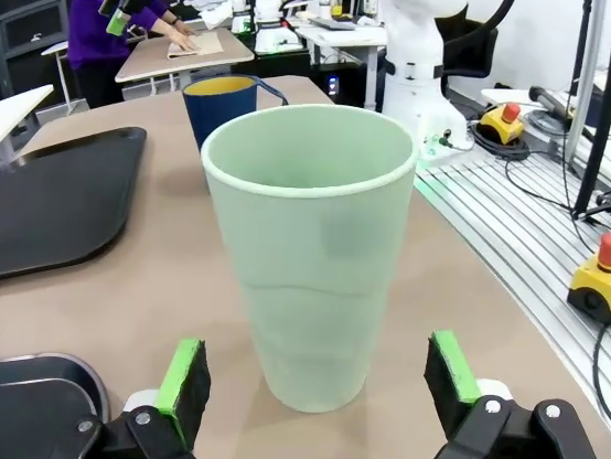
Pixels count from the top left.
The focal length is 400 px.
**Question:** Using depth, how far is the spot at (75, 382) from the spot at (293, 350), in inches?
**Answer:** 6.8

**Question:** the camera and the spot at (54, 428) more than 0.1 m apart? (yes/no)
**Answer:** yes

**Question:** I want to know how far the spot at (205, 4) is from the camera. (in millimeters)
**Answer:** 3456

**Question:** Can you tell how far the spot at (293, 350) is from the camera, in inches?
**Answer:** 7.1

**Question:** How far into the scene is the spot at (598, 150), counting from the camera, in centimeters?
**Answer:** 47.2

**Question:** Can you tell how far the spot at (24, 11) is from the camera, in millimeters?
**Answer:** 3278

